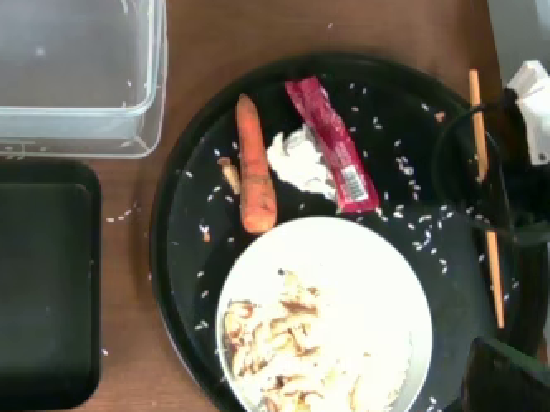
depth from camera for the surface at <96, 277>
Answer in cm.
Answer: Looks like 43.3 centimeters.
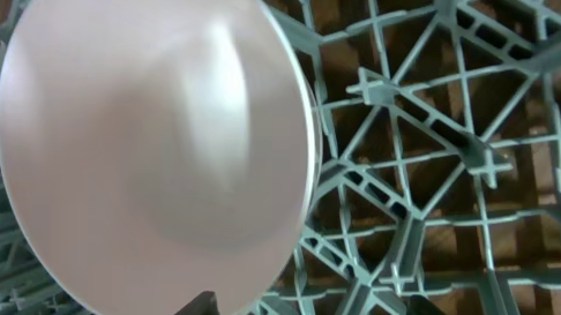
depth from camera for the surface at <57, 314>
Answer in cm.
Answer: Looks like 33.2 centimeters.
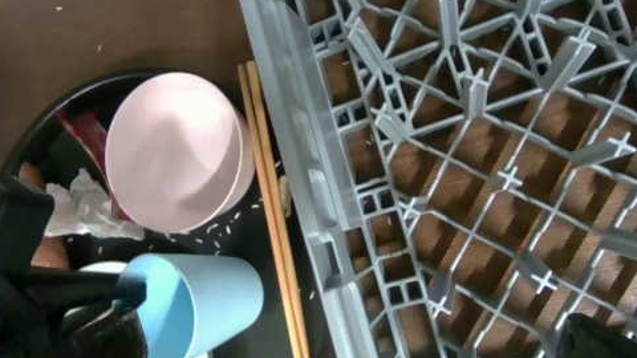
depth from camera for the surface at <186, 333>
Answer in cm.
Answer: Looks like 30.2 centimeters.
